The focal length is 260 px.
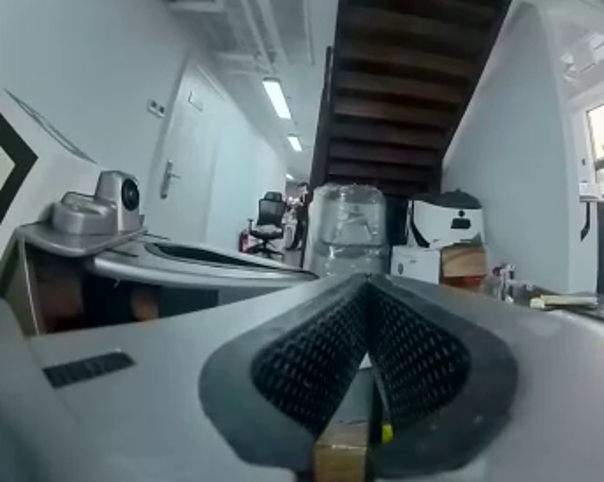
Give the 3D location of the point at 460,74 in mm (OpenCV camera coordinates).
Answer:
(1306, -1339, 1626)

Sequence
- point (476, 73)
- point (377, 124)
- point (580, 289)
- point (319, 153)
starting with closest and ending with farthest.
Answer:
point (580, 289) → point (476, 73) → point (377, 124) → point (319, 153)

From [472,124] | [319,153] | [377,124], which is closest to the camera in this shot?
[472,124]

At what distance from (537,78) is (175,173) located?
122.95 inches

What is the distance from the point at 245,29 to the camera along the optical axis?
194.9 cm

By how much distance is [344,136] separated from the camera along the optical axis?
2.52 metres

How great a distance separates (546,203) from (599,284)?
919 mm

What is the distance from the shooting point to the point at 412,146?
8.578 feet

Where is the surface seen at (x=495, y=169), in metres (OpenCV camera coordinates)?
(1.515, -0.477, 1.674)

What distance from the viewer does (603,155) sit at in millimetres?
2517

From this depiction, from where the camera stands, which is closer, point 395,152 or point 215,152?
point 395,152

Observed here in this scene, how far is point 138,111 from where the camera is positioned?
1.77m

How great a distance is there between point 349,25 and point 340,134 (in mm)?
1144

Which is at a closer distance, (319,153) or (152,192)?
(152,192)

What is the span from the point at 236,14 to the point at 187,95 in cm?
90.6

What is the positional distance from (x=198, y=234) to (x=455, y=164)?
2987mm

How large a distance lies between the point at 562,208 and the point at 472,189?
1.06 meters

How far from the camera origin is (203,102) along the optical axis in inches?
101.27

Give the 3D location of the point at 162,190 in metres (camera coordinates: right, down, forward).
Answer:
(-1.264, -0.382, 2.354)

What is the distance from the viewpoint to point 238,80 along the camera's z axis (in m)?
3.12

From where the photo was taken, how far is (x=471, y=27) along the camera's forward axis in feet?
4.35

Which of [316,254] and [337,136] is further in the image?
[337,136]

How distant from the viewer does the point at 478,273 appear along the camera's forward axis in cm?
151.5
